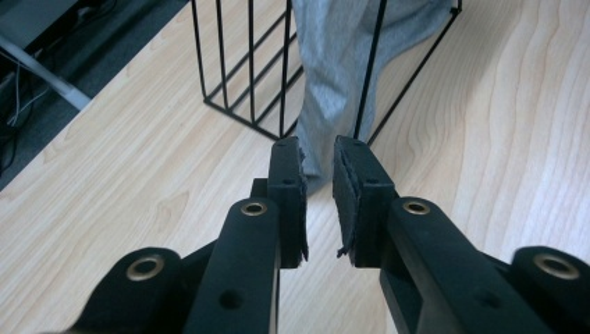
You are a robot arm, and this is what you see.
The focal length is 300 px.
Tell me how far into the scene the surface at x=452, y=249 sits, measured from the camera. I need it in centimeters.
6.0
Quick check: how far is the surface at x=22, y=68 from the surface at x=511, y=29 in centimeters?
196.1
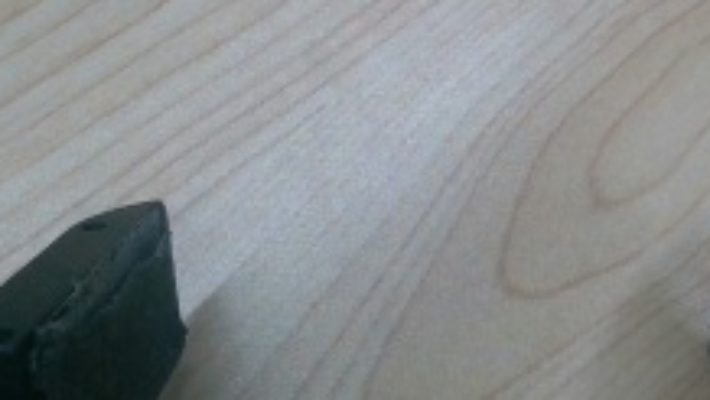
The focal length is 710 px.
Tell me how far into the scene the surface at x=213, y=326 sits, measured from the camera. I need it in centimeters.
10.4
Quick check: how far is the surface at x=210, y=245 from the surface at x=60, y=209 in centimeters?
2.5
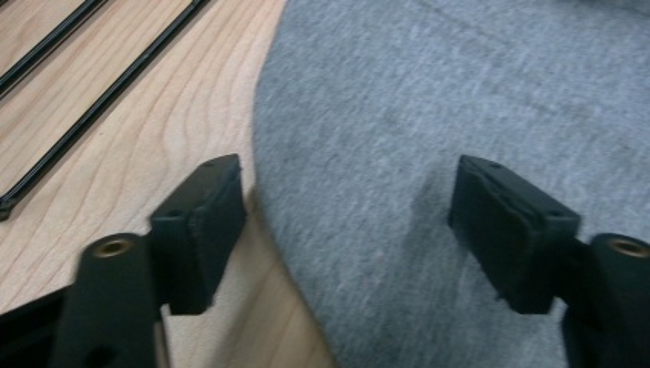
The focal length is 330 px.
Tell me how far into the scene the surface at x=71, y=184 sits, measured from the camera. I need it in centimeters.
10.7
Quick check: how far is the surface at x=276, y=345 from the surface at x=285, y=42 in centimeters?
10.4
